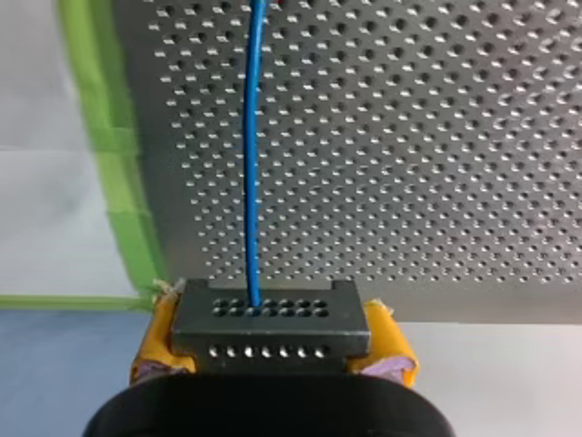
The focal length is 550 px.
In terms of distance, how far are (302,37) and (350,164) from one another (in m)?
0.11

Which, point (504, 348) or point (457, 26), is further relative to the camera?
point (504, 348)

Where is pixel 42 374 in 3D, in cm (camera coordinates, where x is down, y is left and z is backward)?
(21.0, 33.6, -72.3)

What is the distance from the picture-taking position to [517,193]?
0.45 meters

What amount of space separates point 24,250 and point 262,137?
287mm

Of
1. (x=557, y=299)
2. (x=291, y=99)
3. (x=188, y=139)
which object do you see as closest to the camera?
(x=291, y=99)

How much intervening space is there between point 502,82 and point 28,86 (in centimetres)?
35.4

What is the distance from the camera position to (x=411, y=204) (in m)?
0.47

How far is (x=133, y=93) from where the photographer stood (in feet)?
1.38

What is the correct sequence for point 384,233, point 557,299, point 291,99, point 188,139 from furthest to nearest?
point 557,299
point 384,233
point 188,139
point 291,99

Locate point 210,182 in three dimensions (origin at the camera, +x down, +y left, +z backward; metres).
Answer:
(-0.031, 0.070, -0.471)

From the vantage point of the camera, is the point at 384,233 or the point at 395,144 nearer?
the point at 395,144

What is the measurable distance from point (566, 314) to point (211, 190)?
0.35 m

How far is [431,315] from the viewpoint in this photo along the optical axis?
21.58 inches

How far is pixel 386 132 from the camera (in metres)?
0.42

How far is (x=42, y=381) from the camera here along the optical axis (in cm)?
72.5

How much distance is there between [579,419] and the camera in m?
0.73

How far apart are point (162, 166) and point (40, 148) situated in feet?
0.35

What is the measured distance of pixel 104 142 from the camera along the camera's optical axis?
17.82 inches

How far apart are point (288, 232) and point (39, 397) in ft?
1.56

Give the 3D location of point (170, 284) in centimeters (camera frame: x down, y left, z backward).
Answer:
(6.9, 12.5, -55.8)

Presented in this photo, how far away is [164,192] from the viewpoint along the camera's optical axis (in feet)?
1.58

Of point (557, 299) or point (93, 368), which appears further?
point (93, 368)
